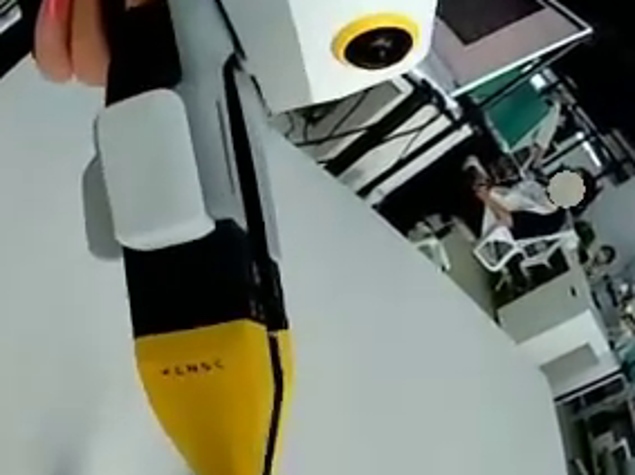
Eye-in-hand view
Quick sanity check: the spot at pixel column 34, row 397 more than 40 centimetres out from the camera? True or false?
false
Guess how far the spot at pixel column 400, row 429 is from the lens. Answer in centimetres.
About 45.7 centimetres from the camera.
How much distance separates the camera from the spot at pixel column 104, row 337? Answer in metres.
The camera is 0.270 metres from the spot at pixel column 104, row 337.
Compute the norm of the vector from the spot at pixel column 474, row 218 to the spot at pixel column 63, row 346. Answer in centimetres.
The distance is about 249.7 centimetres.
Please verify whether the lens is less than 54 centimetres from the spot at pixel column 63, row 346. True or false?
true
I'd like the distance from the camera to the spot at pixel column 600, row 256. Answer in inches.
It's about 180.7 inches away.
